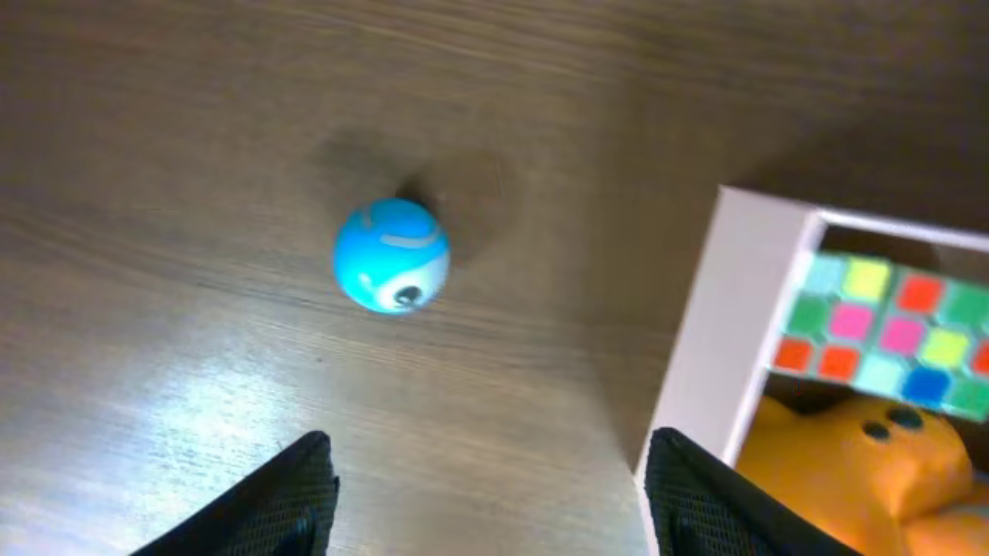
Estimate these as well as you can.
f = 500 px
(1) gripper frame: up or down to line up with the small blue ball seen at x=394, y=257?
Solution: down
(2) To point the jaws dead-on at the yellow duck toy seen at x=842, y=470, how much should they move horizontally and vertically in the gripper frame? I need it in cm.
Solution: right 15.8cm; down 10.6cm
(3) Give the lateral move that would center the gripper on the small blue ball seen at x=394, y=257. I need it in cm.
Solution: left 4.8cm
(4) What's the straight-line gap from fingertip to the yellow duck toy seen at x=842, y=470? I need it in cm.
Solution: 21.3cm
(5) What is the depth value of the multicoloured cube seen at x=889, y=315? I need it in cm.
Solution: 21.1cm
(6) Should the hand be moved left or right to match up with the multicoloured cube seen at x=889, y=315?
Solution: right
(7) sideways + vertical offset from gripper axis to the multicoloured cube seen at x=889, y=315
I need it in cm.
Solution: right 16.8cm; down 3.5cm
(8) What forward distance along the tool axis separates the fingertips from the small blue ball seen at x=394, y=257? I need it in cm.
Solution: 15.0cm
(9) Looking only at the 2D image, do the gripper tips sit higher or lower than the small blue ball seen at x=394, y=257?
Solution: lower
